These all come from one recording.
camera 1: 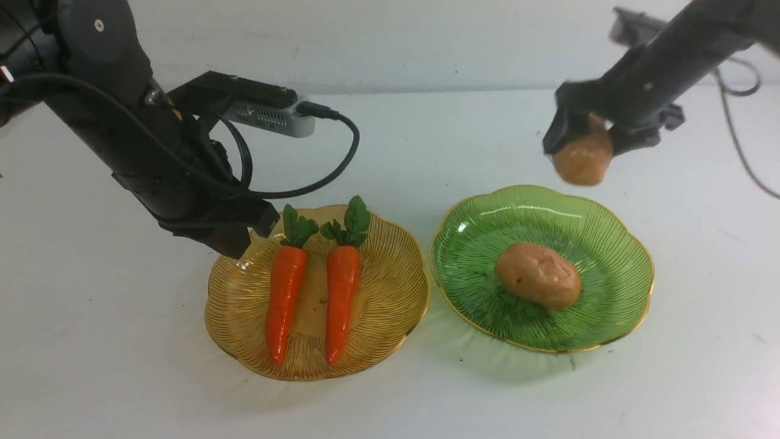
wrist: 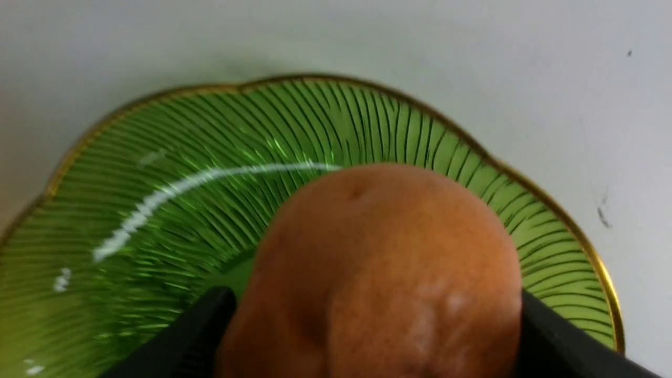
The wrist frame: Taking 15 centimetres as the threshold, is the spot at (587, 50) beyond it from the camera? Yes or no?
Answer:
Yes
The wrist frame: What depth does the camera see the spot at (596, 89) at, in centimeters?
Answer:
Approx. 19.8 centimetres
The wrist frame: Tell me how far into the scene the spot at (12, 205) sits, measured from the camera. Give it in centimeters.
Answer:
Approx. 26.8 centimetres
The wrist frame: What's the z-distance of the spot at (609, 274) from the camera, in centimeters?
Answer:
Approx. 19.8 centimetres
